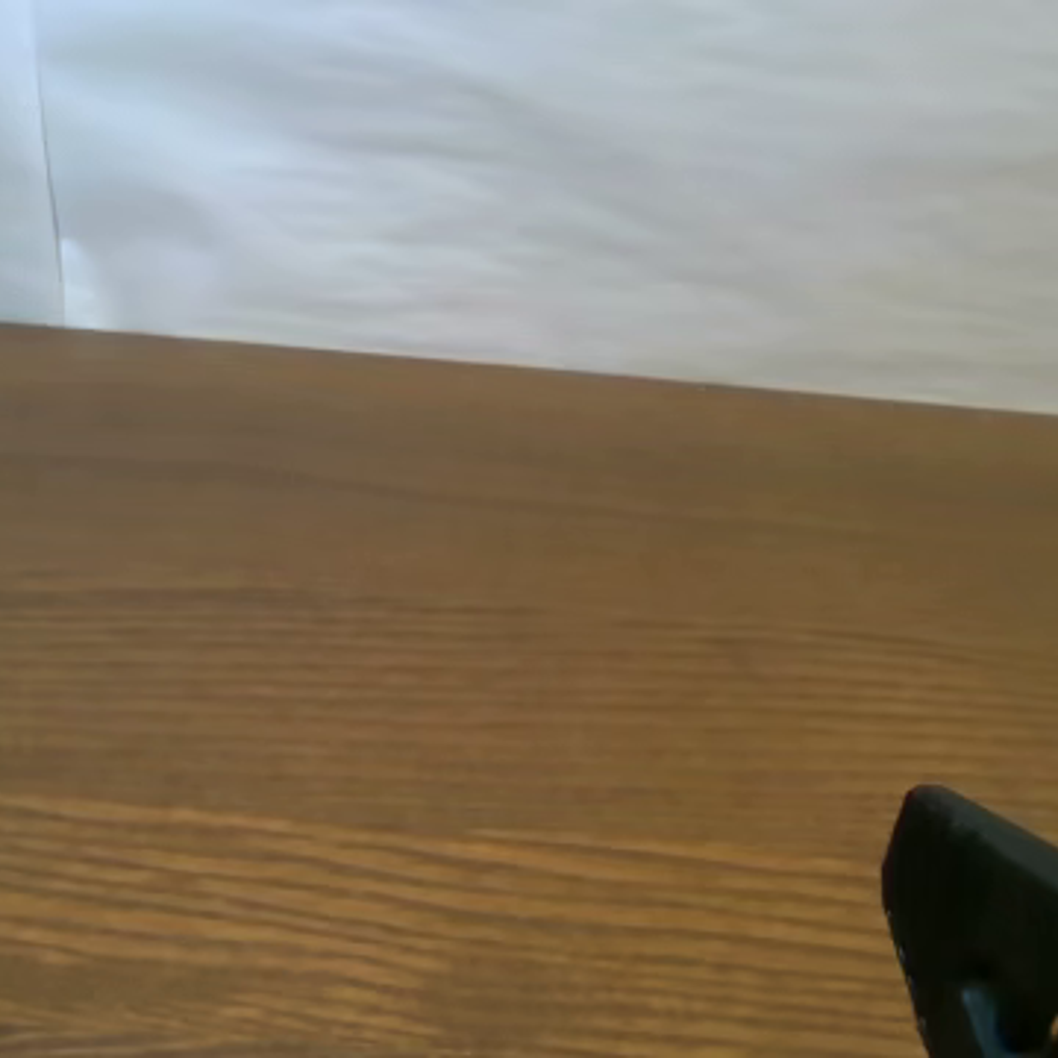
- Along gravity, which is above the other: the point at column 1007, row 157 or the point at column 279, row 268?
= point at column 1007, row 157
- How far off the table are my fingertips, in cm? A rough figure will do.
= 17
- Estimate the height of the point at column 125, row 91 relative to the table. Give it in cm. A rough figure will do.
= 15
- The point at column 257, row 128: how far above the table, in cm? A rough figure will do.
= 14
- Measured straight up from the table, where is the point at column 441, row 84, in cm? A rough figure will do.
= 17
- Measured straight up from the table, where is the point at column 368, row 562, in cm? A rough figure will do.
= 0
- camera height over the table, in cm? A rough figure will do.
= 25
